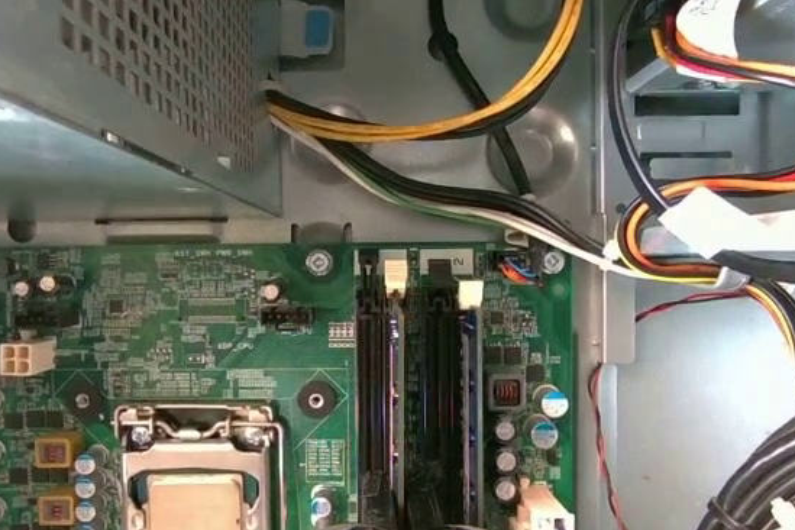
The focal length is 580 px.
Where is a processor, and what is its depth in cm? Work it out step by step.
Position in the image: (196, 520)
Edge pixels: (145, 524), (242, 524)
Apparent span = 242 - 145 = 97 px
Physical span: about 3.0 cm
Distance = focal length * physical span / apparent span = 580 * 3.0 / 97 = 17.9 cm
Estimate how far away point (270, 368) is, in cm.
18.2
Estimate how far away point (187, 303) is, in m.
0.182
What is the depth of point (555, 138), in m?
0.190
